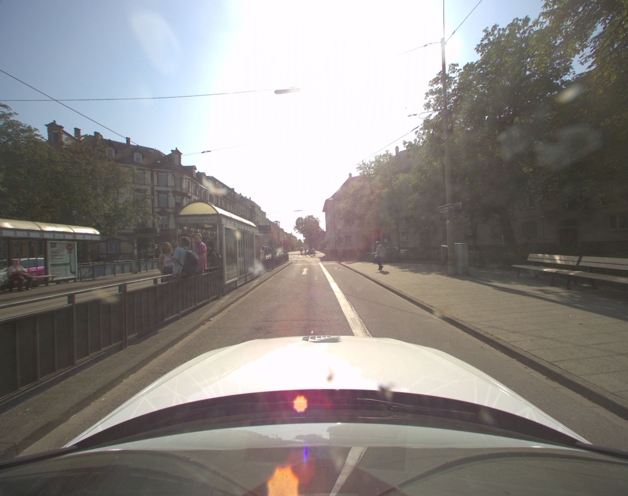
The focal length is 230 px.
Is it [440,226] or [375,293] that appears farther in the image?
[440,226]

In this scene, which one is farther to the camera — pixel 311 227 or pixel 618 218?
pixel 311 227

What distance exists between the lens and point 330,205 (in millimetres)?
43657

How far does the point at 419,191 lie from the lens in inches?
611

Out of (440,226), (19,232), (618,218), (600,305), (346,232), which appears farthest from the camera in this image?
(346,232)

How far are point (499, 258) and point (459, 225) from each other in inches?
961

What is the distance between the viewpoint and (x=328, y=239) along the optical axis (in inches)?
1861

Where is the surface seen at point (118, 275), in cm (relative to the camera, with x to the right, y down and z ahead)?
(-1285, 180, 1512)

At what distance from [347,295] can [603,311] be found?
546cm

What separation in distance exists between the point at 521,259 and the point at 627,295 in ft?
22.6

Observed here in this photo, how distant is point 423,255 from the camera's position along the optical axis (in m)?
17.0

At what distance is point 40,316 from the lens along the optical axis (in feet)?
20.0

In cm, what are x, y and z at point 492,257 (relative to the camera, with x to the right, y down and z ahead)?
(842, 54, 1138)

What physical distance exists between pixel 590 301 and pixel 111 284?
18275mm

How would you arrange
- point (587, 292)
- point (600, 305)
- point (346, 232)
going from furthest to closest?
1. point (346, 232)
2. point (587, 292)
3. point (600, 305)

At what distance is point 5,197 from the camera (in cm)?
1674

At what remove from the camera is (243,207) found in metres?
78.9

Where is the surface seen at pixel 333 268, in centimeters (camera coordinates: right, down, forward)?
(121, 170, 1880)

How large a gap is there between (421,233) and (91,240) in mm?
37213

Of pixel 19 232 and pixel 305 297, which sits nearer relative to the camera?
pixel 305 297

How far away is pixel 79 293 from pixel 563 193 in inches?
888

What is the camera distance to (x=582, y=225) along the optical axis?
895 inches

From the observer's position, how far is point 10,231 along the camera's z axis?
8685 millimetres
